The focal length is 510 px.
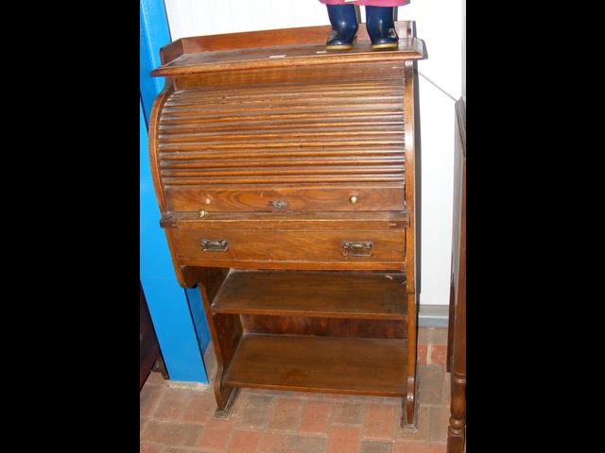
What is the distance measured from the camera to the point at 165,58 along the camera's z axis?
2.10m

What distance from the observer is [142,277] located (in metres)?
2.47

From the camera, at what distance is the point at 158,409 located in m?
2.65

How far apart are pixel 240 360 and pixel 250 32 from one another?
158 cm

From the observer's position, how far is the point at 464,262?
5.91 feet

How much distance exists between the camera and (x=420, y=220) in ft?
8.74

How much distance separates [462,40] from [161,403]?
2.28 metres

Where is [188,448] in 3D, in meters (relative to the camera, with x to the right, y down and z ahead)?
(-0.54, 1.05, 2.41)

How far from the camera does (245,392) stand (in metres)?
2.70

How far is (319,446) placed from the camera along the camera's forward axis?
2.35m

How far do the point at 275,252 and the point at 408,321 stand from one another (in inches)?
25.5

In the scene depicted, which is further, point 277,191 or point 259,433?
point 259,433

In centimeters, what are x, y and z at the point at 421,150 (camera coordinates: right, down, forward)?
(58, -37, 250)

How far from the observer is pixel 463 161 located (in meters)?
1.69

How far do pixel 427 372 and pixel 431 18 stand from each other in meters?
1.73

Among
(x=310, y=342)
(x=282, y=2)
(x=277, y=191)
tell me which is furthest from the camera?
(x=310, y=342)

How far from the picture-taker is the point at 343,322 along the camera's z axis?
2662 mm

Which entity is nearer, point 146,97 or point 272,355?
point 146,97

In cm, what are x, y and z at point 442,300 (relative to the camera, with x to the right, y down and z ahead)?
(79, 42, 290)

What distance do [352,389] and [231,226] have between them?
994mm

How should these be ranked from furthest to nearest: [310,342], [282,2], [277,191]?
[310,342]
[282,2]
[277,191]

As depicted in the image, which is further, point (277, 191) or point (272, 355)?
point (272, 355)

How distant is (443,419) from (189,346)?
1298 mm
